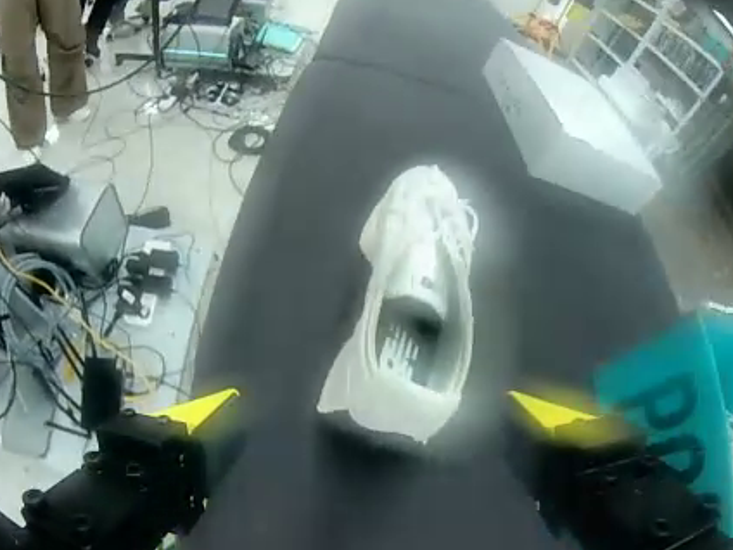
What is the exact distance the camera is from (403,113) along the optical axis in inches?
20.71

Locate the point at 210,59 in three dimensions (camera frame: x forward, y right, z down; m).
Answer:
(1.566, -0.842, -1.134)

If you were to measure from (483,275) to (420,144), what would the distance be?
0.22m

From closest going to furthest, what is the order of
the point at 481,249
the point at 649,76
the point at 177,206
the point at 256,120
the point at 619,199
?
the point at 481,249 < the point at 619,199 < the point at 177,206 < the point at 256,120 < the point at 649,76

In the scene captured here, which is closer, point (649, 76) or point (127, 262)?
point (127, 262)

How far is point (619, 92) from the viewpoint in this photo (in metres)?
1.91

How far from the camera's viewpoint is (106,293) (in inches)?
33.97

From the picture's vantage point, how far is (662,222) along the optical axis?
227.8cm

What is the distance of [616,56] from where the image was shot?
3115 millimetres

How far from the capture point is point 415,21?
32.35 inches

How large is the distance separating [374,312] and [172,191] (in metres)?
1.31

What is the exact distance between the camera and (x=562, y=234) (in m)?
0.47

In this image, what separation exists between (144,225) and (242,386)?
1.13 meters

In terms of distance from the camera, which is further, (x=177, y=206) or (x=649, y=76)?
(x=649, y=76)

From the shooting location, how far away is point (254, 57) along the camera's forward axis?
171.9cm

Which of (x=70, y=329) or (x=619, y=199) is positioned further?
(x=70, y=329)

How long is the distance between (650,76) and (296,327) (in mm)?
4333

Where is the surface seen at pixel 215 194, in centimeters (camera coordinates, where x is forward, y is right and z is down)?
(129.1, -58.1, -30.4)

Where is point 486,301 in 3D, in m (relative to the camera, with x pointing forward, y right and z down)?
(0.371, 0.127, 0.029)

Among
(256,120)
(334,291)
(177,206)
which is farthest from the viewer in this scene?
(256,120)

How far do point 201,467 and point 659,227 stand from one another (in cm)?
321.0

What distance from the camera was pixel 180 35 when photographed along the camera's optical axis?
142.2 centimetres

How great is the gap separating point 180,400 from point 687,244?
3.61m
